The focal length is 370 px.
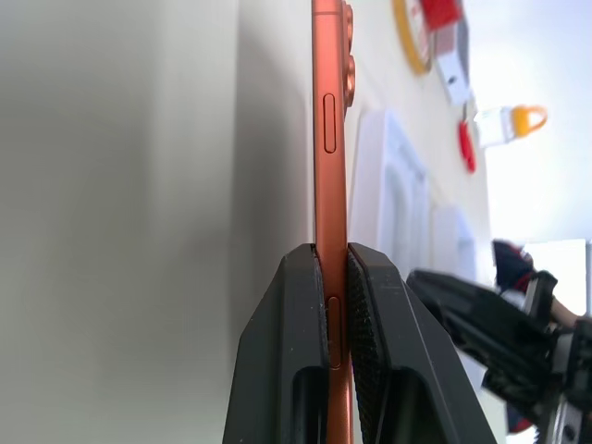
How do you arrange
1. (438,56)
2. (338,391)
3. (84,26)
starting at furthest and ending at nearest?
(438,56), (84,26), (338,391)

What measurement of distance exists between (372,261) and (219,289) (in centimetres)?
6.7

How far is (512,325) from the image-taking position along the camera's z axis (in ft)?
0.572

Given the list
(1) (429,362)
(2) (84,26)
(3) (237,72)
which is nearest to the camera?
(1) (429,362)

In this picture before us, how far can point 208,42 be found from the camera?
148 millimetres

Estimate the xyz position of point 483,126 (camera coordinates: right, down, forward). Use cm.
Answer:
(39.2, -20.4, 75.8)

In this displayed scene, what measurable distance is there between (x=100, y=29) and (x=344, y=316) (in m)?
0.110

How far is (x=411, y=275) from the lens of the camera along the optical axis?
0.605 feet

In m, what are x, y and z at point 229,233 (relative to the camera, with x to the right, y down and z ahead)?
(-0.025, 0.004, 0.139)

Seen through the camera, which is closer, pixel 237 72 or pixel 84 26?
pixel 84 26

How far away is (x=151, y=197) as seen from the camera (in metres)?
0.114

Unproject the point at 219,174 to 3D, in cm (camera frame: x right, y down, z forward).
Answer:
(-2.9, -1.9, 14.0)

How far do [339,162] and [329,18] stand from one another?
45 millimetres

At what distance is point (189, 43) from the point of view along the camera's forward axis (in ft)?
0.455

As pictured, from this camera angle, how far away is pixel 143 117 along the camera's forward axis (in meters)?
0.117

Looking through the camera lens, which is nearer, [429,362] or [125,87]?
[429,362]

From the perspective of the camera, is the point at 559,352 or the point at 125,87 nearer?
the point at 125,87

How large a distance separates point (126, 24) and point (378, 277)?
11.3 centimetres

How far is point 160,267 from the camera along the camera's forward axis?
0.363 ft

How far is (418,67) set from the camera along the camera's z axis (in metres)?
0.416

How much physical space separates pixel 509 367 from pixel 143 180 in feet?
0.577

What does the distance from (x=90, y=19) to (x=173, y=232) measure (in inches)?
2.68

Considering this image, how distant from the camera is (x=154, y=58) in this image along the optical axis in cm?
12.4
